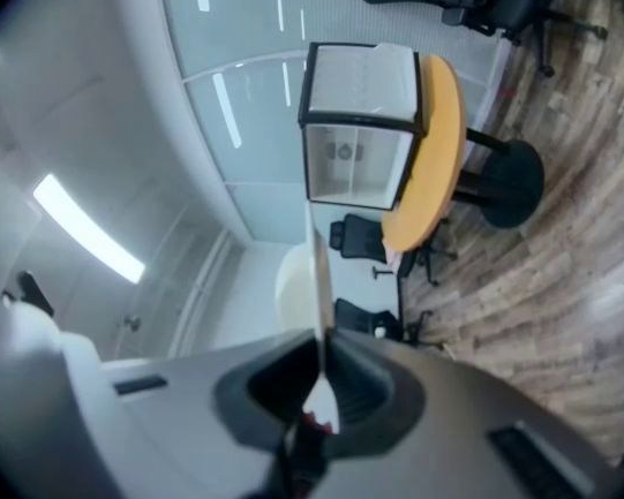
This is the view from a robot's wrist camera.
How far into the scene is the surface at (459, 216), counting from the camera? Reply in plain English. About 1.15 meters from the camera.
Which is the more distant of the surface at (301, 160) and the surface at (215, 292)? Reply in plain English. That's the surface at (215, 292).
Depth of the surface at (347, 144) from the viewer? Reply in plain English. Maybe 0.76 meters.
Length of the straight line joining the surface at (301, 160) and the surface at (237, 237)? Reply in plain English. Approximately 1.81 meters.
Give me the range from the camera to the surface at (237, 237). Reply in plain English. It's roughly 2.69 meters from the lens.
Depth-wise, which is further back, the surface at (224, 174) or the surface at (222, 325)? Reply in plain English. The surface at (222, 325) is deeper.
How far off is the surface at (347, 144) from the surface at (459, 216)? Reply in plain English. Around 1.14 meters, point to point.
